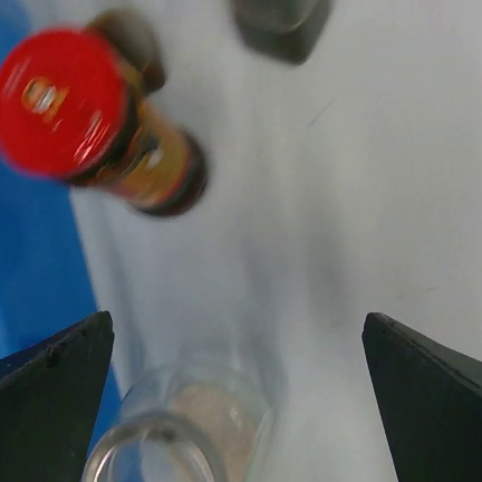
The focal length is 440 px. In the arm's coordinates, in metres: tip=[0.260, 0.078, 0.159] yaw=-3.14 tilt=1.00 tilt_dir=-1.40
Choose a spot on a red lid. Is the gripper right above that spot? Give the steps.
Red lid: pixel (58, 95)
Spot straight below the gripper: (297, 315)
Gap right in the picture ~ -0.078 m
Gap up in the picture ~ 0.093 m
Picture right, in the arm's axes = (cos(yaw), sin(yaw)) = (cos(-3.14), sin(-3.14)) = (-1.000, -0.002)
Picture up, in the arm's axes = (-sin(yaw), cos(yaw)) = (0.002, -1.000)
Move = gap right * picture right + gap up * picture up = -0.078 * (-1.000, -0.002) + 0.093 * (0.002, -1.000) = (0.078, -0.093) m
New position = tip + move = (0.260, 0.078) + (0.078, -0.093) = (0.338, -0.015) m
Length of the move = sqrt(0.078**2 + (-0.093)**2) = 0.121 m
Lined up (within 0.02 m)? 0.121 >= 0.02, so no
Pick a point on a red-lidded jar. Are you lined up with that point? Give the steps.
Red-lidded jar: pixel (73, 119)
Spot straight below the gripper: (297, 315)
Gap right in the picture ~ -0.071 m
Gap up in the picture ~ 0.082 m
Picture right, in the arm's axes = (cos(yaw), sin(yaw)) = (cos(-3.14), sin(-3.14)) = (-1.000, -0.002)
Picture up, in the arm's axes = (-sin(yaw), cos(yaw)) = (0.002, -1.000)
Move = gap right * picture right + gap up * picture up = -0.071 * (-1.000, -0.002) + 0.082 * (0.002, -1.000) = (0.071, -0.082) m
New position = tip + move = (0.260, 0.078) + (0.071, -0.082) = (0.331, -0.004) m
Length of the move = sqrt(0.071**2 + (-0.082)**2) = 0.108 m
Lined up (within 0.02 m)? 0.108 >= 0.02, so no
